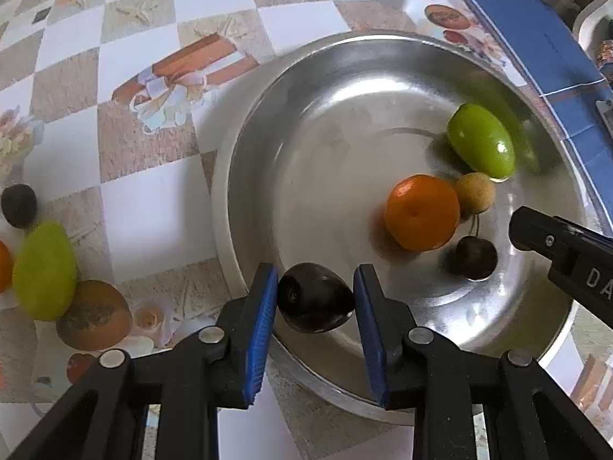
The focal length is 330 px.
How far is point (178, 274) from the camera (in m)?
0.159
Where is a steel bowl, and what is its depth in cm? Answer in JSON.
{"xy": [349, 115], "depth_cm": 20.6}
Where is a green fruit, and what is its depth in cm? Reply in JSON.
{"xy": [46, 268], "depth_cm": 12.0}
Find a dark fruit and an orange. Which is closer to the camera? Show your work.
Dark fruit: at (316, 300), depth: about 10.7 cm
Orange: at (420, 210), depth: about 15.5 cm
Depths: 10.7 < 15.5
Answer: dark fruit
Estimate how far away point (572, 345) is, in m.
0.163
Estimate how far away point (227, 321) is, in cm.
8.8
